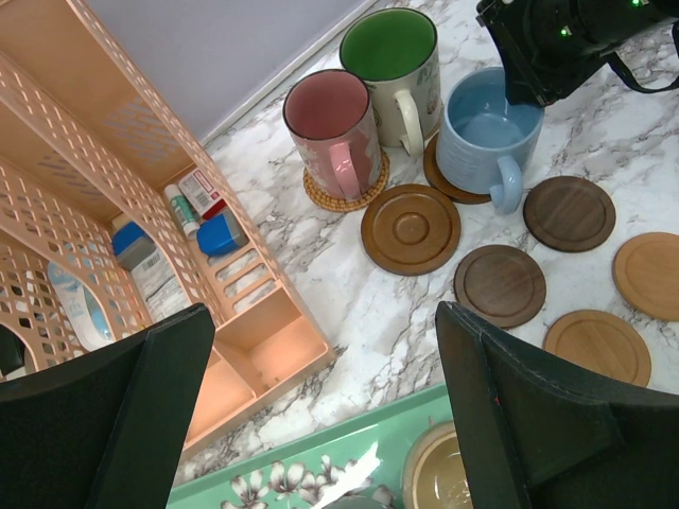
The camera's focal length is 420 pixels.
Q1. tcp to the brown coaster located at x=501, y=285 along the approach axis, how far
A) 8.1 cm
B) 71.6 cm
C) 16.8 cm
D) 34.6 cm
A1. C)

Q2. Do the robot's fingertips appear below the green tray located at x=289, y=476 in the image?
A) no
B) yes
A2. A)

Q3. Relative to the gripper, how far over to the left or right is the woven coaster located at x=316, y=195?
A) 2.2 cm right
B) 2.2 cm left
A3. B)

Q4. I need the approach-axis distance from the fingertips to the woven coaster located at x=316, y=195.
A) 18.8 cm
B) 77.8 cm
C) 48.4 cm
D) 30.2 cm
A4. D)

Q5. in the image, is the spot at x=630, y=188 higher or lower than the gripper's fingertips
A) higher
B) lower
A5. A)

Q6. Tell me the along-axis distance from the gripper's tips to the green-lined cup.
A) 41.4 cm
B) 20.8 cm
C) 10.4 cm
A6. A)

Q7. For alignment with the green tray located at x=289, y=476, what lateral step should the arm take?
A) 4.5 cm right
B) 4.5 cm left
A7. B)

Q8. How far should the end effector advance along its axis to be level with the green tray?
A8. 1.3 cm.

